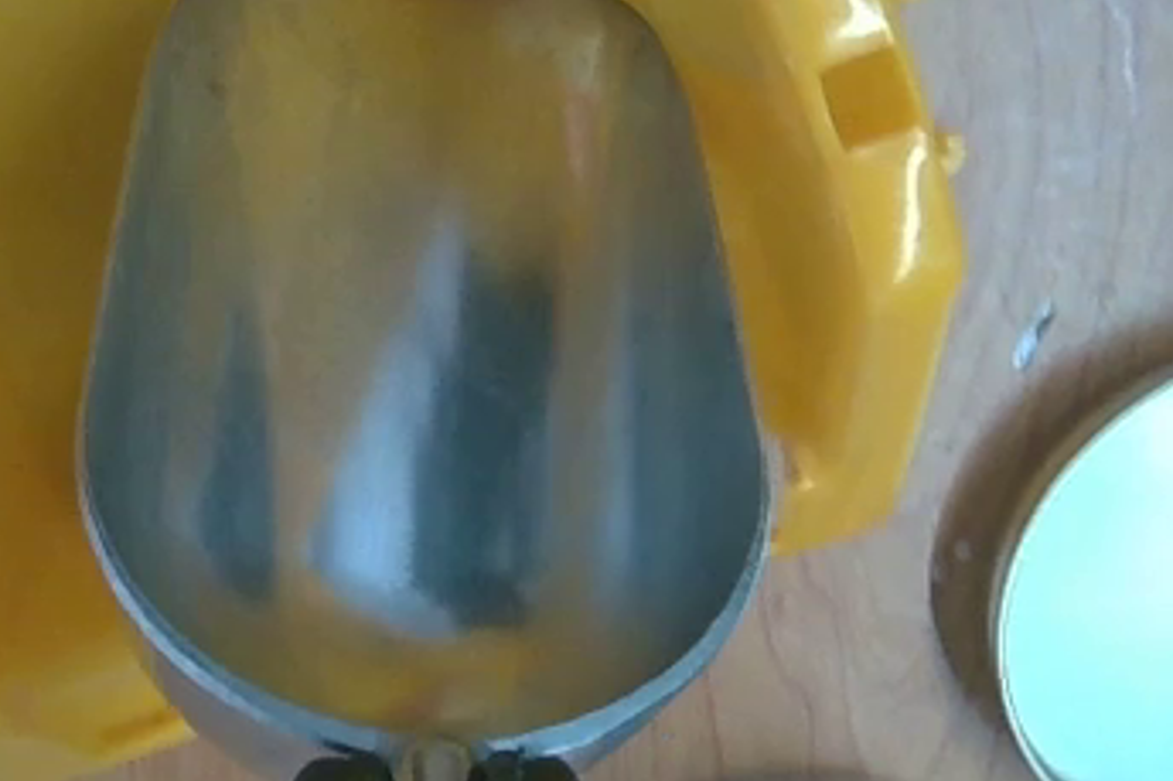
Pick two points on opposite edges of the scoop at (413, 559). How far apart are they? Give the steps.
Actual span ≈ 5.3 cm
Edge pixels: (104, 559), (762, 559)
Apparent span = 762 - 104 = 658 px
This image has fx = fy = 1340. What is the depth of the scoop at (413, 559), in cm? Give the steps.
Distance = focal length × actual span / apparent span = 1340 × 5.3 / 658 = 10.8 cm
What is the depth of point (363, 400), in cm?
12.1
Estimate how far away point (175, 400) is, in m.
0.119
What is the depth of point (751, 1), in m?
0.106
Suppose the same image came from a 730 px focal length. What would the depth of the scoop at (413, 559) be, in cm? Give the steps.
Distance = focal length × actual span / apparent span = 730 × 5.3 / 658 = 5.9 cm
